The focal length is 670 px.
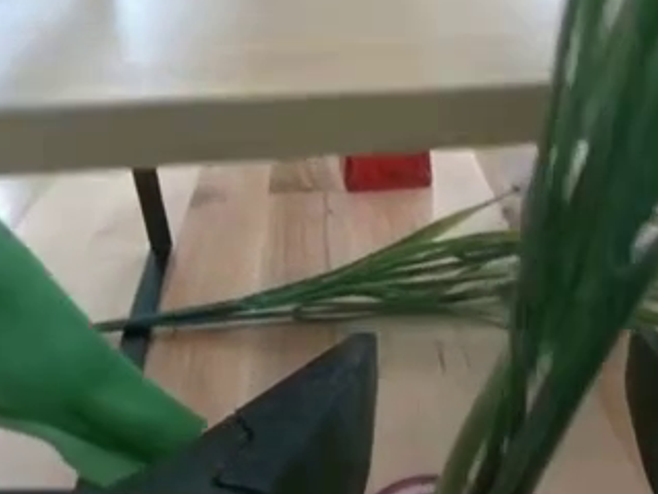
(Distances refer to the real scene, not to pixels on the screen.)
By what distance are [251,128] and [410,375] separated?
0.171 m

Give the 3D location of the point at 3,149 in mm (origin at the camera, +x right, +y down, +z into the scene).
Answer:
(-50, -15, 113)

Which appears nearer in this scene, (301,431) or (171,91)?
(301,431)

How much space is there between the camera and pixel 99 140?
0.370 ft

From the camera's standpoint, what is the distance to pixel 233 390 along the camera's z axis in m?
0.265

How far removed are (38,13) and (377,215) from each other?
0.754 feet

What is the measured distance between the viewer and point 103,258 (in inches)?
13.92

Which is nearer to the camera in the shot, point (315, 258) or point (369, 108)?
point (369, 108)

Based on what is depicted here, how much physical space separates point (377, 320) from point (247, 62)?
0.184 meters

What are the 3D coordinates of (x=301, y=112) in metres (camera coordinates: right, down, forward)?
(-0.004, -0.022, 0.111)

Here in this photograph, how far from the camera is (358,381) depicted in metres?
0.090

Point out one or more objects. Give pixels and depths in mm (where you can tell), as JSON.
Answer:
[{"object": "green stems", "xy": [605, 221]}, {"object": "shelf", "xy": [377, 44], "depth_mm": 135}]

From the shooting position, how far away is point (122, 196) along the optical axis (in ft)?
1.344

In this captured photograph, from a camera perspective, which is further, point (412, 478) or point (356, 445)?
point (412, 478)

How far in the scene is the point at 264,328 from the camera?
295 mm

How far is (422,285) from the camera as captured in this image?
30.0cm

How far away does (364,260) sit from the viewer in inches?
12.13

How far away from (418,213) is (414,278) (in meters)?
0.079
